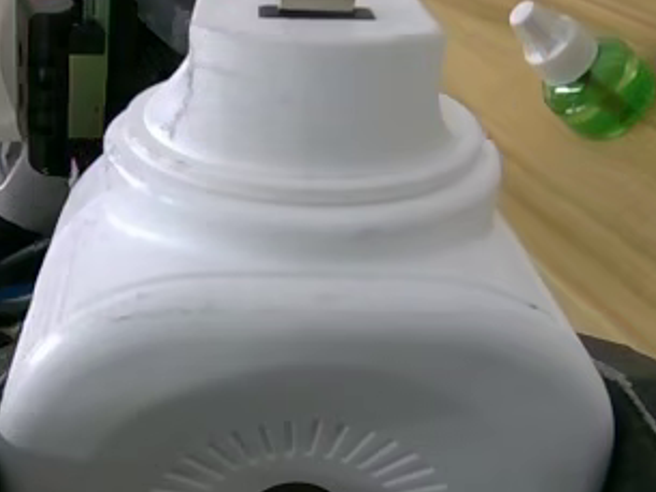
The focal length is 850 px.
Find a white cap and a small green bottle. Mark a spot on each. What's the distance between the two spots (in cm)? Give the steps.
White cap: at (558, 44), depth ≈ 38.2 cm
Small green bottle: at (601, 87), depth ≈ 38.6 cm
Offset across the image ≈ 2.9 cm
Depth offset = 38.6 − 38.2 = 0.4 cm
Straight-line distance = √(offset across the image² + depth offset²) = √(2.9² + 0.4²) = 2.9 cm
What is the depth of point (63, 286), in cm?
7.6
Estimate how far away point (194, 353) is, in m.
0.068
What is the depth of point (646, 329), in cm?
33.2
